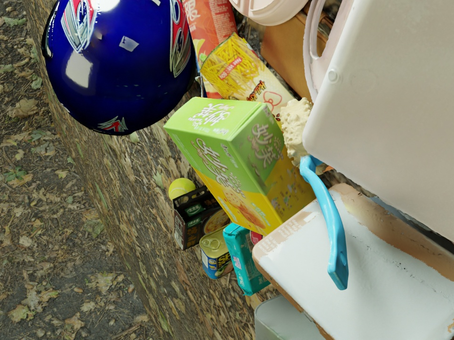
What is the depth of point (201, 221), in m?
0.868
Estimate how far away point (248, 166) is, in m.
0.562
